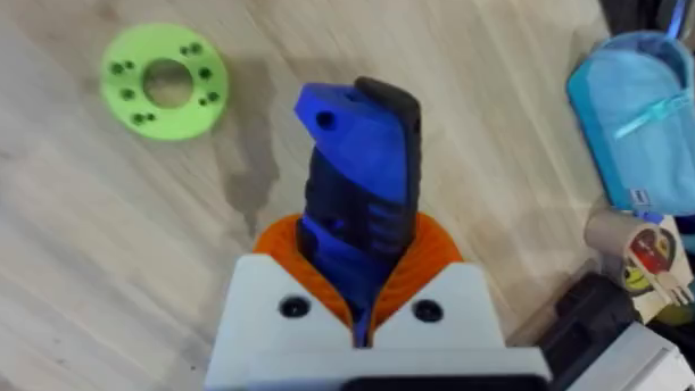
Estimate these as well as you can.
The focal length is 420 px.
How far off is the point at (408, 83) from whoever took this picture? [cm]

40.6

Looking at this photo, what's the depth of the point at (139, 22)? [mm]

316

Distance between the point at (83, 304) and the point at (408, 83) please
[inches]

14.1

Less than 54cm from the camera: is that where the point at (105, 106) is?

Yes

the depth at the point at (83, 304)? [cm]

36.3

